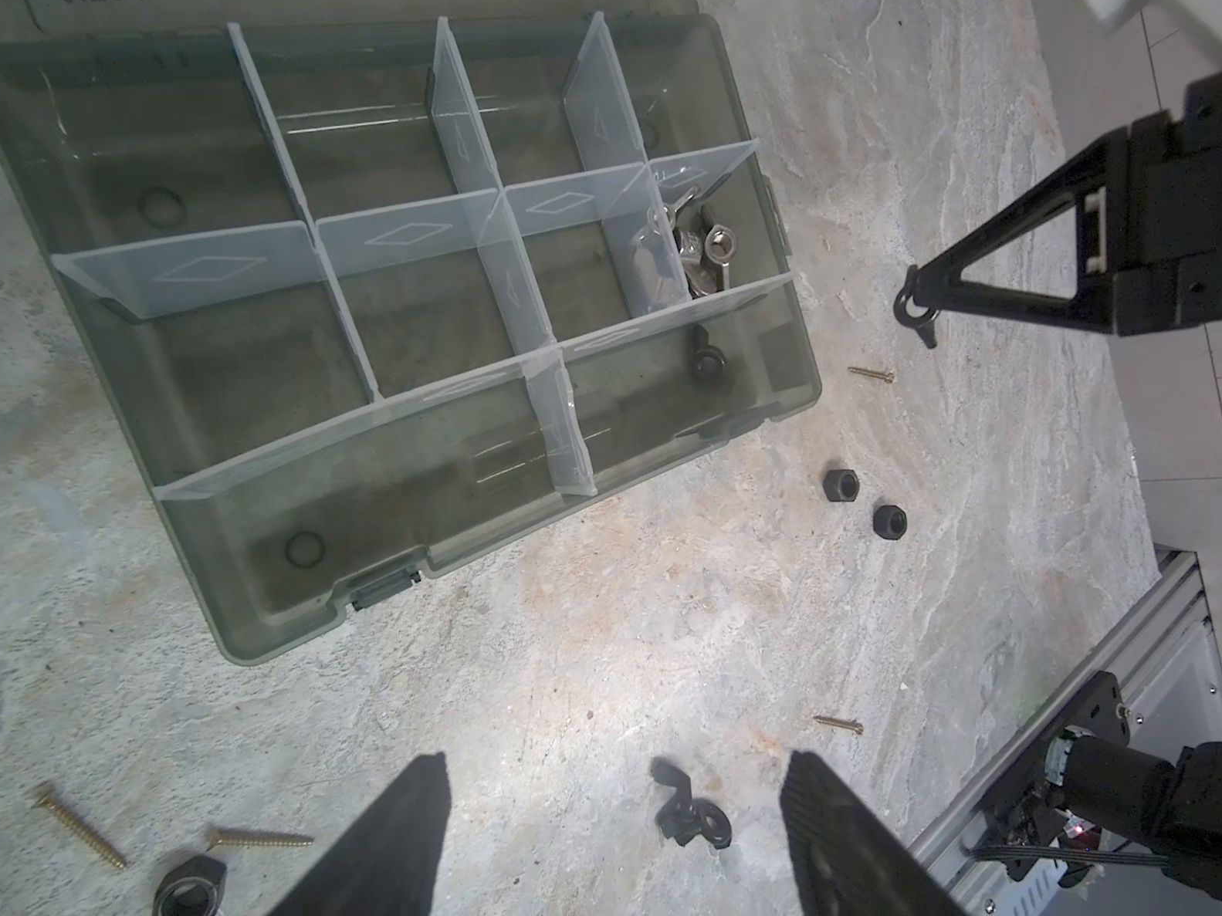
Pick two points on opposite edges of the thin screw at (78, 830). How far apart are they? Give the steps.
Real size: about 4.0 cm
Endpoints: (39, 793), (119, 869)
Size in pixels = sqrt((119 - 39)^2 + (869 - 793)^2) = 110 px
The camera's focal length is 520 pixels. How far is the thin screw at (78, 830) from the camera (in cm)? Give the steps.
Depth = focal length * real size / size in pixels = 520 * 4.0 / 110 = 18.9 cm
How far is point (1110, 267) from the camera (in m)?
0.178
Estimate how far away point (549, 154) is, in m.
0.280
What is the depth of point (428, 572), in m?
0.208
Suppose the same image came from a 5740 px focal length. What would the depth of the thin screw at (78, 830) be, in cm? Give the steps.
Depth = focal length * real size / size in pixels = 5740 * 4.0 / 110 = 208.7 cm
